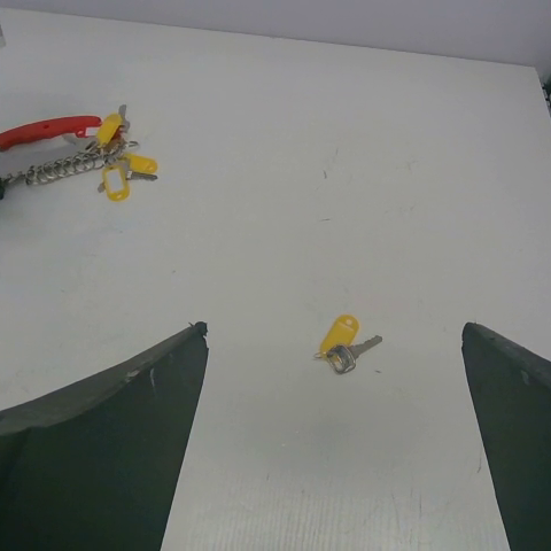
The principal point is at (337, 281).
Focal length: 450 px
Along the camera's axes (x right, y down, z forward), how many m is the yellow tag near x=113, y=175 from the gripper's fingertips in x, in y, and in z? Make each value positive if it lies on that axis's positive side of the fingertips.
-0.244, -0.134, 0.336

Please determine the vector pointing from the gripper's fingertips to the silver key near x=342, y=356, with components in m along the camera axes (x right, y down, z forward).
0.006, 0.046, 0.233

